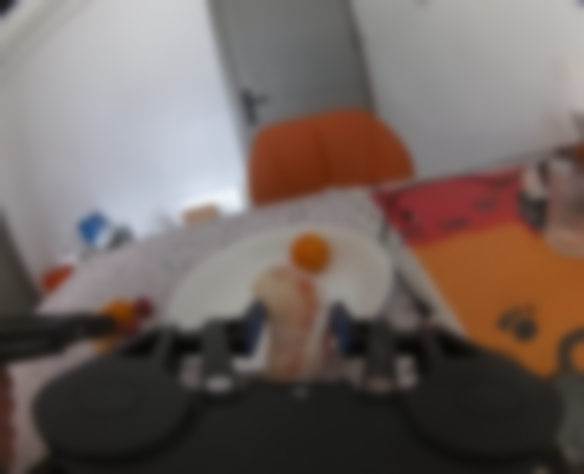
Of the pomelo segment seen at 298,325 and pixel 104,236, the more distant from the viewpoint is pixel 104,236.
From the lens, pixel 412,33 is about 822 millimetres away.
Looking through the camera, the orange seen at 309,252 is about 272 millimetres away.
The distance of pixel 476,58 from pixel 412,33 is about 419 millimetres.
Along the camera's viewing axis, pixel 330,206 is 446 millimetres out.
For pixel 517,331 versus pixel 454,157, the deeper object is pixel 454,157.
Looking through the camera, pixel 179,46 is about 1281 millimetres away.
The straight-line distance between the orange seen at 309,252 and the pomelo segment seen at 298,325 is 156 millimetres.
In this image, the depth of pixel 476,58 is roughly 555 millimetres.
